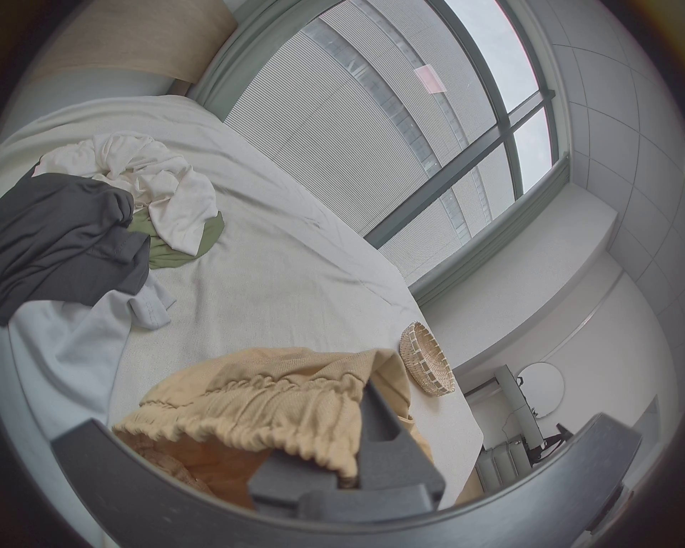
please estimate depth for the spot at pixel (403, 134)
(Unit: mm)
1046 mm
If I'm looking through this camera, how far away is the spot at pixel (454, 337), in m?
1.671 m
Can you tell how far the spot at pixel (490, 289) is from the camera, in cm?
158.7 cm
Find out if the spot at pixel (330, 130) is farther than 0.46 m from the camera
Yes
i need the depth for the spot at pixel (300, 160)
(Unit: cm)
103.9 cm
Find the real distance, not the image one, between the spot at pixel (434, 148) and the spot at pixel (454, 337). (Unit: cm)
175.2 cm
